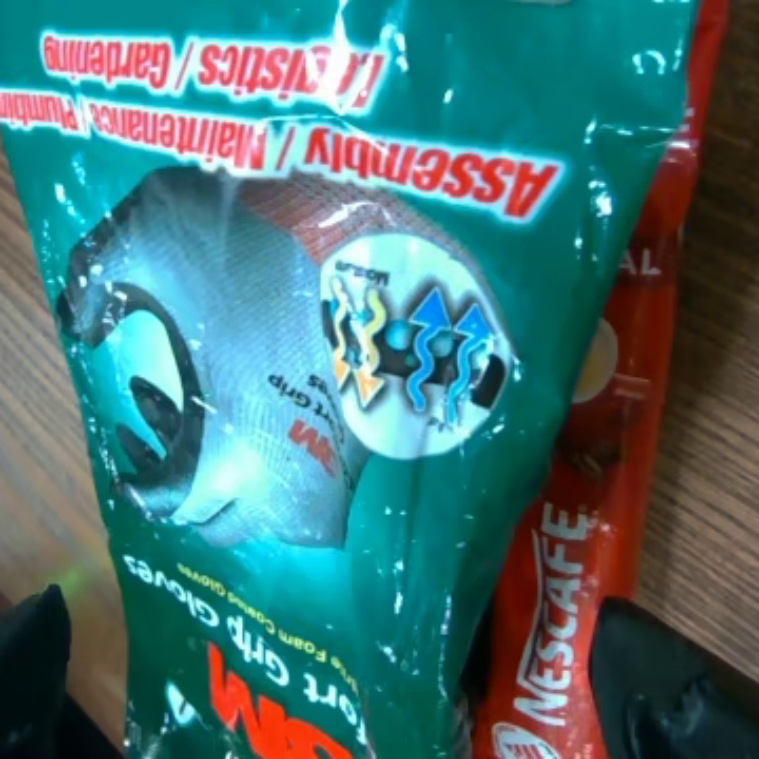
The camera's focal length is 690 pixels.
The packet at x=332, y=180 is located 6 cm from the end effector's fingertips.
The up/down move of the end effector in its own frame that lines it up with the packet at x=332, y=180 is 6 cm up.
